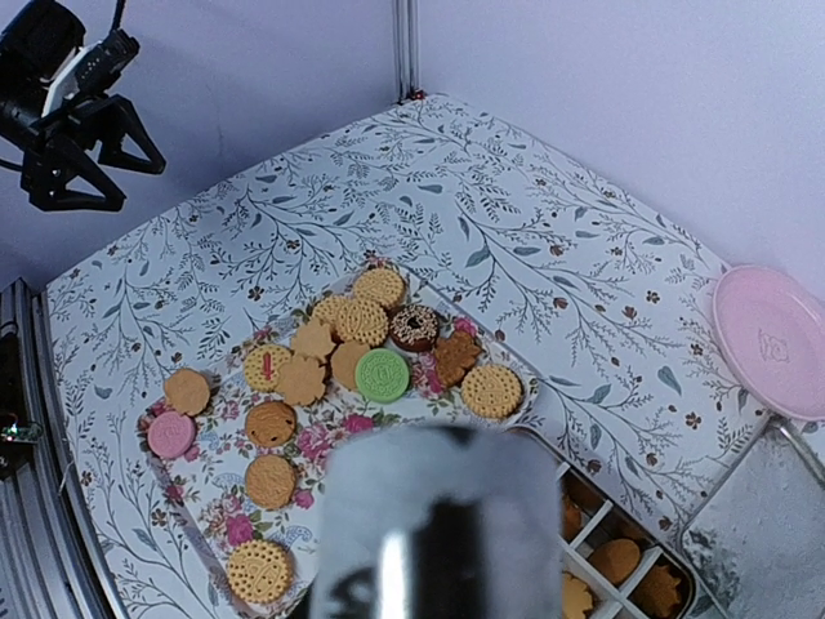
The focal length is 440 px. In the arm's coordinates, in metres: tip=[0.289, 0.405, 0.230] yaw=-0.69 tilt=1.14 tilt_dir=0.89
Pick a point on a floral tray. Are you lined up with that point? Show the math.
Floral tray: at (201, 482)
Spot straight below the gripper: (426, 586)
Gap right in the image ≈ -0.177 m
Gap up in the image ≈ 0.070 m
Image right, in the arm's axes = (cos(yaw), sin(yaw)) = (cos(-0.69), sin(-0.69)) = (0.771, -0.637)
Image up, in the arm's axes = (-sin(yaw), cos(yaw)) = (0.637, 0.771)
Move = gap right * image right + gap up * image up = -0.177 * (0.771, -0.637) + 0.070 * (0.637, 0.771) = (-0.092, 0.167) m
Goal = tip + move = (0.289, 0.405) + (-0.092, 0.167) = (0.197, 0.572) m
Length of the move = sqrt((-0.092)^2 + 0.167^2) = 0.191 m
Lined up (within 0.02 m)? 0.191 >= 0.02, so no
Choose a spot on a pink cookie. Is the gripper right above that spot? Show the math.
Pink cookie: at (173, 428)
Spot straight below the gripper: (426, 586)
Gap right in the image ≈ -0.211 m
Gap up in the image ≈ 0.114 m
Image right, in the arm's axes = (cos(yaw), sin(yaw)) = (cos(-0.69), sin(-0.69)) = (0.771, -0.637)
Image up, in the arm's axes = (-sin(yaw), cos(yaw)) = (0.637, 0.771)
Move = gap right * image right + gap up * image up = -0.211 * (0.771, -0.637) + 0.114 * (0.637, 0.771) = (-0.090, 0.222) m
Goal = tip + move = (0.289, 0.405) + (-0.090, 0.222) = (0.199, 0.627) m
Length of the move = sqrt((-0.090)^2 + 0.222^2) = 0.240 m
Lined up (within 0.02 m)? 0.240 >= 0.02, so no
